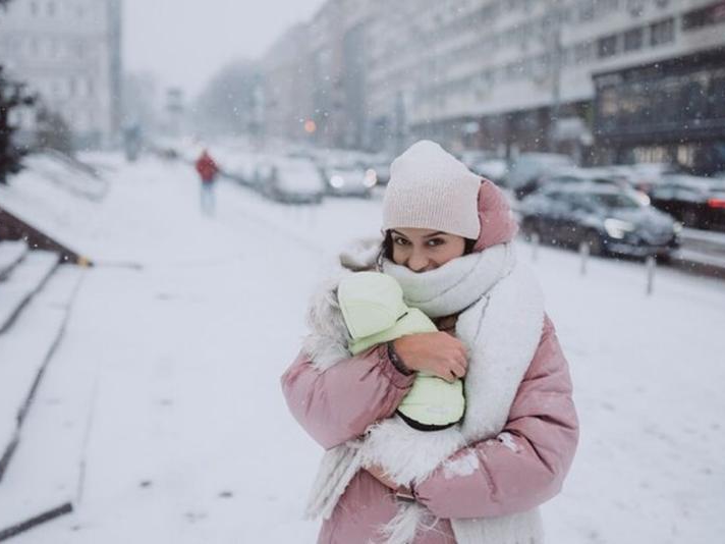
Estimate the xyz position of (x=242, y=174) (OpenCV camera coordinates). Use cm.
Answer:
(-642, -521, 3250)

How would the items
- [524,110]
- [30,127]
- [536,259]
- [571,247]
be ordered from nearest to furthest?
[536,259] → [571,247] → [30,127] → [524,110]

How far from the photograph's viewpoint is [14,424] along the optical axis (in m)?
4.18

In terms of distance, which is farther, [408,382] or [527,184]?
[527,184]

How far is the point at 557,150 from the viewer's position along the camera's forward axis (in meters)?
49.1

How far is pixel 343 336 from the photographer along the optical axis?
5.59 feet

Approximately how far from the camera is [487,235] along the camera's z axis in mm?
1709

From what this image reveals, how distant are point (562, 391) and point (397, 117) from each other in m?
32.2

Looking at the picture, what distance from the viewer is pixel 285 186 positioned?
24601 millimetres

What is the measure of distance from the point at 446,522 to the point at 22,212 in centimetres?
1101

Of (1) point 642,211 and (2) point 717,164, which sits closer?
(1) point 642,211

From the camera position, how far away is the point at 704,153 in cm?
3452

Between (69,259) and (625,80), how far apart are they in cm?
3906

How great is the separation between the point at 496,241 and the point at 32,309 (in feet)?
23.3

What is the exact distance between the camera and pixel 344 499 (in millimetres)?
1865

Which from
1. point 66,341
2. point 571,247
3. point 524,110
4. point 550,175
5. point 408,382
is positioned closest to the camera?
point 408,382

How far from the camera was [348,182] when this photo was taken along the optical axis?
2818 cm

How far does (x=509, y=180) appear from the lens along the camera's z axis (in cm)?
3037

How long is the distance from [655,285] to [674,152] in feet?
98.2

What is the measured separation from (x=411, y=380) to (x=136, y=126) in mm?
53589

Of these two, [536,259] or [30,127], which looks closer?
[536,259]

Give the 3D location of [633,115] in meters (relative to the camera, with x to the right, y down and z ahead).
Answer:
(17.29, -9.96, 39.26)

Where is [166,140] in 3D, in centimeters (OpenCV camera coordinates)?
(-2485, -1671, 7659)
